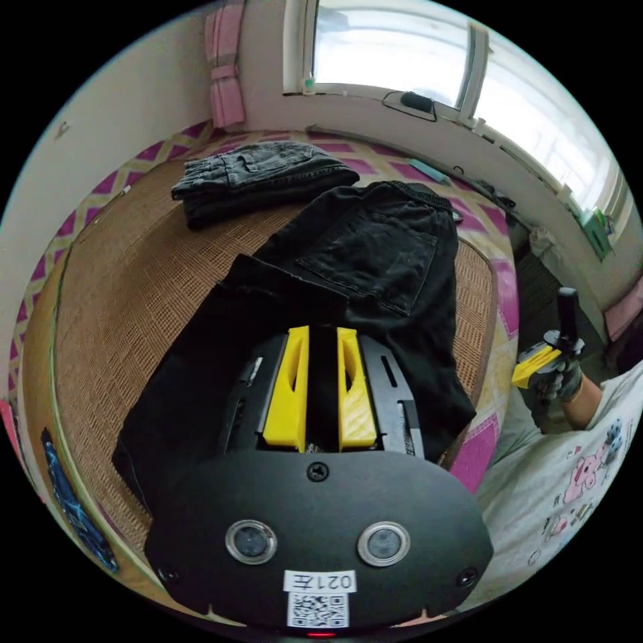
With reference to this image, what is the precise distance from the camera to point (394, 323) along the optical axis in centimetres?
23.7

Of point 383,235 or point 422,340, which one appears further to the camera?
point 383,235

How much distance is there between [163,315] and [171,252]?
0.564 feet

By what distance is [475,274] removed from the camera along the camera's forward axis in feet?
1.061

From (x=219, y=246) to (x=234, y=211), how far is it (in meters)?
0.098

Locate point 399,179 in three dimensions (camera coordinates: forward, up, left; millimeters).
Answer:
(511, 518, -263)

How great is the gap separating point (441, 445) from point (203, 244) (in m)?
0.516

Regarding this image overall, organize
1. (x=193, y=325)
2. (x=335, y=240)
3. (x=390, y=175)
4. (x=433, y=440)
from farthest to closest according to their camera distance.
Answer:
(x=390, y=175)
(x=335, y=240)
(x=193, y=325)
(x=433, y=440)

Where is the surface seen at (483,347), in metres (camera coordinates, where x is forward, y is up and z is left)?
(0.255, -0.034, -0.272)

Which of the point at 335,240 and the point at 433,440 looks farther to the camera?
the point at 335,240

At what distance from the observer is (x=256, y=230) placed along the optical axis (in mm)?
330

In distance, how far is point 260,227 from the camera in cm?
33.4

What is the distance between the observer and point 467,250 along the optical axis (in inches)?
14.01

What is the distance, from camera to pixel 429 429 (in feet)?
0.605

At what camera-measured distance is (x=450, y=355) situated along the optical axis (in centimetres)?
23.2

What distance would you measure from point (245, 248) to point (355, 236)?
19.9cm

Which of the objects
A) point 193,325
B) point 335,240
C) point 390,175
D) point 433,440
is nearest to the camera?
point 433,440

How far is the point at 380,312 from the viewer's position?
0.244 metres

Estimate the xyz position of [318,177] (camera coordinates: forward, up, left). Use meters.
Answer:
(0.342, 0.332, 0.013)

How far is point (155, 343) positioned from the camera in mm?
230

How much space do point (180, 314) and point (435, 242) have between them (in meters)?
0.469

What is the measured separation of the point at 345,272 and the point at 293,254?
9.1 cm

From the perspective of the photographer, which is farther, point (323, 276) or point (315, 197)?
point (315, 197)
